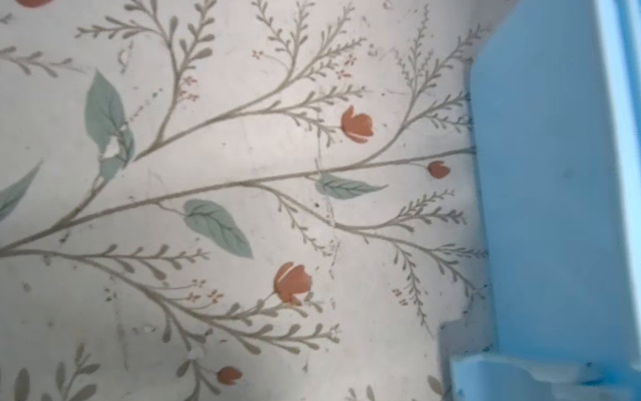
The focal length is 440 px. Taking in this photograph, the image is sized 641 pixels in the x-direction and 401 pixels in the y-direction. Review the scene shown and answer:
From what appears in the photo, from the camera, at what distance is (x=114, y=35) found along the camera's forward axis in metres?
0.145

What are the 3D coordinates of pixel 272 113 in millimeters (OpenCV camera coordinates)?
(-14, -25, 148)

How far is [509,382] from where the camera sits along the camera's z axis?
0.380 feet

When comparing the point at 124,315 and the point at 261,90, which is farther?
the point at 261,90

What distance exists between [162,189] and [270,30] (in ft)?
0.194

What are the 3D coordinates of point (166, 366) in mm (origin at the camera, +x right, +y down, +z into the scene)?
(-42, 44, 126)

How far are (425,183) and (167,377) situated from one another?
97 millimetres

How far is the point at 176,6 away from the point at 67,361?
0.331 feet

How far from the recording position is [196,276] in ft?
0.436

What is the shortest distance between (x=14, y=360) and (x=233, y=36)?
10.5 centimetres

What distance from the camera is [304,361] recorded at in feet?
0.432

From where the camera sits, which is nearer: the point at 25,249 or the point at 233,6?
the point at 25,249

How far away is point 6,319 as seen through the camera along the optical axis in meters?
0.124

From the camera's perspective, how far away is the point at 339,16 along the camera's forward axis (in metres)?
0.159

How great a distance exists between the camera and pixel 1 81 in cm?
13.7

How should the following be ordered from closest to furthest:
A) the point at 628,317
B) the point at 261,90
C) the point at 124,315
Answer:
the point at 628,317 < the point at 124,315 < the point at 261,90

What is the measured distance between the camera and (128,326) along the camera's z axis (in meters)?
0.127

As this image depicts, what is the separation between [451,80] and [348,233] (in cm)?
6.6

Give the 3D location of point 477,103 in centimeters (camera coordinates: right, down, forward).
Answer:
(5.5, -3.1, 15.2)

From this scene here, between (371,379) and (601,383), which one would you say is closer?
(601,383)

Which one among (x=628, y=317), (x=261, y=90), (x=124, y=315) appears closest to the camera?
(x=628, y=317)

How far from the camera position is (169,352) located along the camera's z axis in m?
0.127

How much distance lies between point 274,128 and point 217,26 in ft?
0.113
